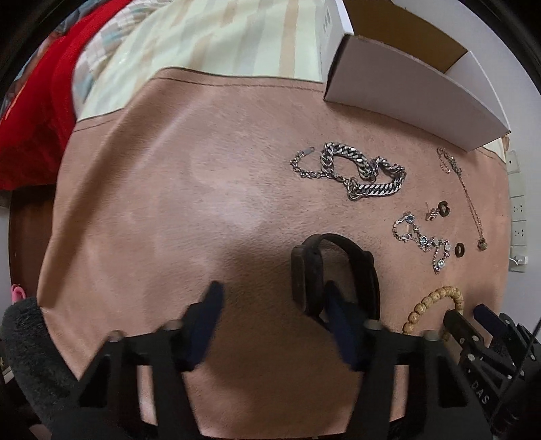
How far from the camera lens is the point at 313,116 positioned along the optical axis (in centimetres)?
13.9

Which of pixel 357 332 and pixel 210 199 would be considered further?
pixel 210 199

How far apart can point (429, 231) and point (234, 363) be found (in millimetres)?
184

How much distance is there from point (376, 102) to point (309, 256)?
0.437ft

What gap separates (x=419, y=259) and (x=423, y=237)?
0.059 ft

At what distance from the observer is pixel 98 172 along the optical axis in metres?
0.11

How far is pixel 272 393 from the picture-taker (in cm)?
12.6

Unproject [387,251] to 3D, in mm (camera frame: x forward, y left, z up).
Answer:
(133, -84, -16)

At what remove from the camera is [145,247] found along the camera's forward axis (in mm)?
128

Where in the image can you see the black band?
(335,271)

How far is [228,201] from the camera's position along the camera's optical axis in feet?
0.43

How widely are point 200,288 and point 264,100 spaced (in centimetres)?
14.5

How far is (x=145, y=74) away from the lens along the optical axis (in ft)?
0.44

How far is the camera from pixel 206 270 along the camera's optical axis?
0.423ft

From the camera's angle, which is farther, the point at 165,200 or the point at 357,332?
the point at 165,200

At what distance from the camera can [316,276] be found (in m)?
0.10

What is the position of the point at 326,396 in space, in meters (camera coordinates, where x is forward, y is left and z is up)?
(0.126, -0.045, -0.138)

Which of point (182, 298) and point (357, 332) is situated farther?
point (182, 298)
